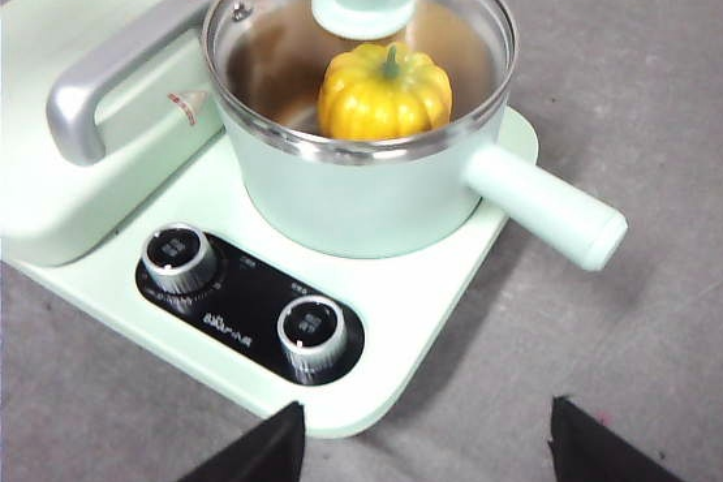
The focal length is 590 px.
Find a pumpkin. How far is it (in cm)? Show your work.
Pixel: (384, 91)
Edge pixels: (318, 96), (451, 86)
Span in pixels = √((451 − 318)² + (96 − 86)²) = 133 px
True span ≈ 7.8 cm
Distance from the camera = focal length × true span / span in pixels = 590 × 7.8 / 133 = 34.6 cm
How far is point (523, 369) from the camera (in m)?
0.365
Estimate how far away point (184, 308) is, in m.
0.310
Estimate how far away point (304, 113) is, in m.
0.381
